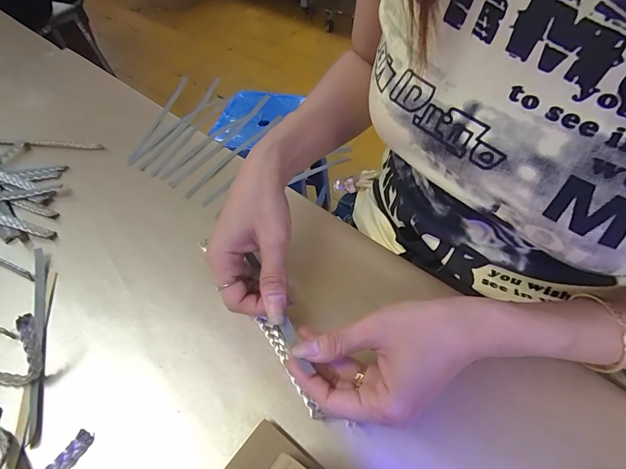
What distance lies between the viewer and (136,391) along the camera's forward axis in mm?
272

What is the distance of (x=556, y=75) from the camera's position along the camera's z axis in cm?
17.6

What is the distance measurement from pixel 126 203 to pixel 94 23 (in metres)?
2.512

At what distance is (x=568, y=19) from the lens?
163mm

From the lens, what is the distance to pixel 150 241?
0.368 m

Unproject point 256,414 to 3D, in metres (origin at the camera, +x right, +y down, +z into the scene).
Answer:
(-0.044, 0.135, 0.263)

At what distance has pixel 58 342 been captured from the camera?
29.0 cm

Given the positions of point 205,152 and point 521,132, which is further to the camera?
point 205,152

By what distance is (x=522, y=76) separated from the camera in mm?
186

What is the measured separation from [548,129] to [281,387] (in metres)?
0.239

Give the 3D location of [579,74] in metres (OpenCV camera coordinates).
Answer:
(0.118, -0.072, 0.170)

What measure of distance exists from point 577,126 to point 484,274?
0.527 feet

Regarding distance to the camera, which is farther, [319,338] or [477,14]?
[319,338]

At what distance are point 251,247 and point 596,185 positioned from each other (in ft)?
0.667

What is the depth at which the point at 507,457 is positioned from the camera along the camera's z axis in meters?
0.256

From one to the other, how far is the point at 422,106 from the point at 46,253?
38.3 centimetres

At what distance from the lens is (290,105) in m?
0.984

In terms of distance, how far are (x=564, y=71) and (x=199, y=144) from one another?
0.388 meters

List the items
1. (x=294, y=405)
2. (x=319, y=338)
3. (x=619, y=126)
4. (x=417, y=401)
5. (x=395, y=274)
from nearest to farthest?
(x=619, y=126) < (x=417, y=401) < (x=319, y=338) < (x=294, y=405) < (x=395, y=274)

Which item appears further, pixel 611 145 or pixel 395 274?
pixel 395 274

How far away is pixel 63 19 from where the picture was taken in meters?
1.374

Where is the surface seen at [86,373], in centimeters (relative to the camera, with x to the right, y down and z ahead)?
(-19.1, 11.7, 27.9)

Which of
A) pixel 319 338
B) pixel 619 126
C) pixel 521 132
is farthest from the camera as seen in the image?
pixel 319 338
